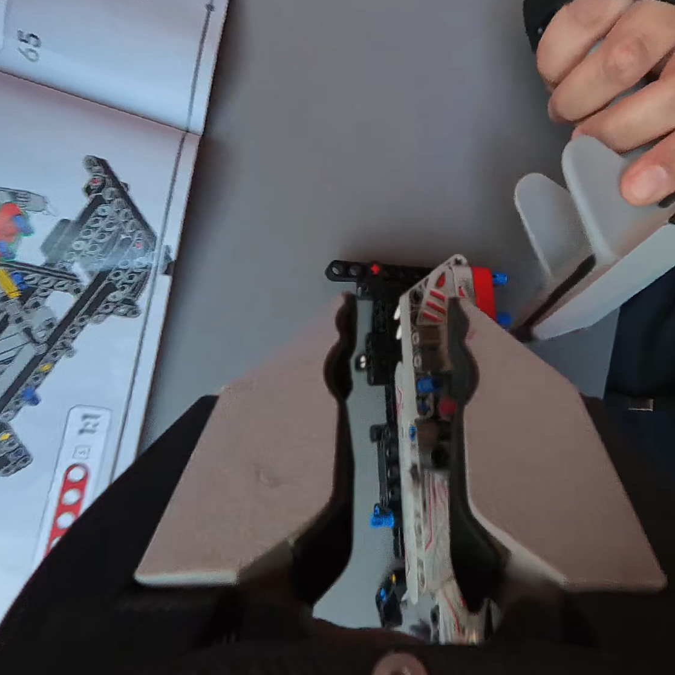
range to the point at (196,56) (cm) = 21.3
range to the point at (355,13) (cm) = 24.8
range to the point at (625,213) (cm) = 16.9
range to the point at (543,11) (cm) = 19.8
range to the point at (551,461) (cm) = 7.5
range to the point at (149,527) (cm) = 7.4
